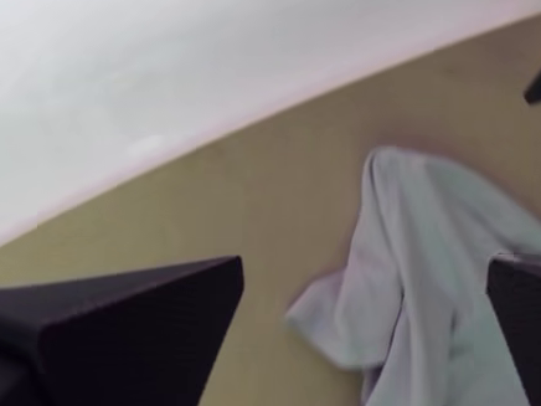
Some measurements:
(1) Checking: how far is the point at (181, 340) from my camera right now?
Solution: 8.2 centimetres or so.
(2) Checking: how far is the point at (97, 159) from my camera right now?
Solution: 38.5 centimetres or so.
(3) Checking: how far is the point at (290, 116) from my camera right now?
Solution: 43.3 centimetres or so.
(4) Checking: how far is the point at (21, 111) from my camera right now?
Solution: 30.2 centimetres or so.
